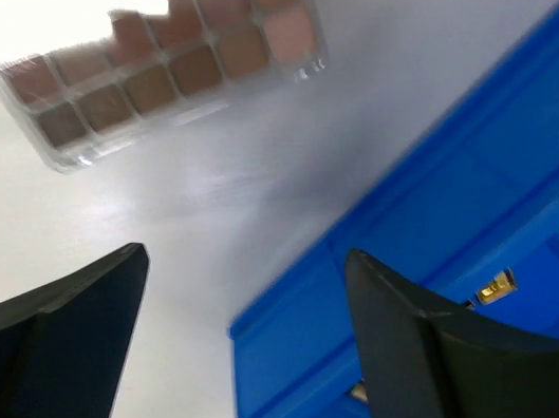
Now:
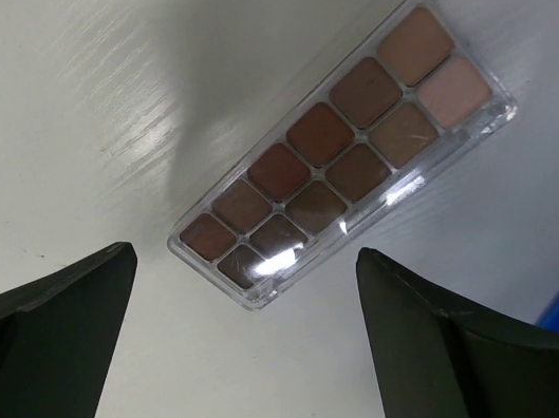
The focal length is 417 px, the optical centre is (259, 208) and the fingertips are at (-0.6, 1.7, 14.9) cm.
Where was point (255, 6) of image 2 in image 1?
out of view
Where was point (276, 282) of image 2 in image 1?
[90, 151]
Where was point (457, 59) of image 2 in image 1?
[300, 7]
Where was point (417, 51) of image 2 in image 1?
out of view
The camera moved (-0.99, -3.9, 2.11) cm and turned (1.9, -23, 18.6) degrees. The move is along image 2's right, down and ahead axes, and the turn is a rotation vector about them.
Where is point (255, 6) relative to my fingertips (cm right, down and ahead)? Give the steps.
In image 1: out of view, so can't triangulate
Depth ~ 13.4 cm
Right of the camera = (x - centre x) * depth / focal length = (255 - 259) * 13.4 / 417 = -0.1 cm
Down from the camera = (y - centre y) * depth / focal length = (6 - 208) * 13.4 / 417 = -6.5 cm
From the fingertips = (right, down, depth) - fingertips = (-0.1, -6.5, 13.4) - (-0.6, 1.7, 14.9) = (0.5, -8.2, -1.5) cm
Between the fingers? no
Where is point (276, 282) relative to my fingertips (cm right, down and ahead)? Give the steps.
In image 1: (90, 151)
Lens distortion: small
With the camera's turn undone = (90, 151) rotated by (-1.9, 23, -18.6) degrees = (257, 195)
Disparity in y = 195 - 282 = -87 px
Pixels from centre = 195 - 208 = -13 px
Depth = (focal length * move down - pixels from centre * move ahead) / disparity = (417 * (-3.9) - (-13) * 2.11) / (-87) = (-1626.3 - (-27.43)) / (-87) = -1598.87 / (-87) = 18.4 cm
Right of the camera = (x - centre x) * depth / focal length = (276 - 259) * 18.4 / 417 = 0.8 cm
Down from the camera = (y - centre y) * depth / focal length = (282 - 208) * 18.4 / 417 = 3.3 cm
From the fingertips = (right, down, depth) - fingertips = (0.8, 3.3, 18.4) - (-0.6, 1.7, 14.9) = (1.4, 1.6, 3.5) cm
Between the fingers? no
